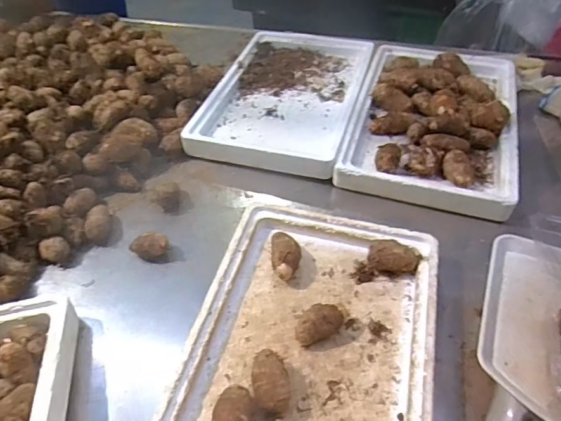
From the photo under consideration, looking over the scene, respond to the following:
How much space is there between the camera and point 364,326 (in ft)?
2.030

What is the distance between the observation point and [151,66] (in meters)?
1.033

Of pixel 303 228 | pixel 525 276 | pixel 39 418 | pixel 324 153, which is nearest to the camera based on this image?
pixel 39 418

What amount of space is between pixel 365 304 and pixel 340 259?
0.085 m

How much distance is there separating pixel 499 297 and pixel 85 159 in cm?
69.9

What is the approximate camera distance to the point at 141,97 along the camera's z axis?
930 millimetres

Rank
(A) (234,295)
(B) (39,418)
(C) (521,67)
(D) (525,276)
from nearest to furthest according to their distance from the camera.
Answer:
(B) (39,418) < (D) (525,276) < (A) (234,295) < (C) (521,67)

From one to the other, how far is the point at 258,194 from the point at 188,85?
34.3 centimetres

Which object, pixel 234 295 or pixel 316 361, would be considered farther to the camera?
pixel 234 295

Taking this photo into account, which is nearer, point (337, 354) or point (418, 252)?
point (337, 354)

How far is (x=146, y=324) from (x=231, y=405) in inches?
8.35

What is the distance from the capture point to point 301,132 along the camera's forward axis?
0.932 meters

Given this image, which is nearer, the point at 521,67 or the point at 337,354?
the point at 337,354

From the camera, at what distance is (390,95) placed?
98.1 cm

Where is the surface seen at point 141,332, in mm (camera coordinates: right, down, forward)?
(-201, 176, 644)

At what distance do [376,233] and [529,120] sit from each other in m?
0.529

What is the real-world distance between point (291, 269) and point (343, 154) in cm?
28.4

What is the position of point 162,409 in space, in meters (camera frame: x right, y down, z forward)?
(-0.134, 0.226, 0.507)

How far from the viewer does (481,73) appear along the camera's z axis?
1.110 meters

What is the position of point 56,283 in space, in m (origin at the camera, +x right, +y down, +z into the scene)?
(-0.352, 0.115, 0.697)

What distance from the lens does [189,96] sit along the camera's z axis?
100.4 centimetres

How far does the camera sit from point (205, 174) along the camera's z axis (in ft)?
2.857

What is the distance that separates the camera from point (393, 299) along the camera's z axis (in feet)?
2.129
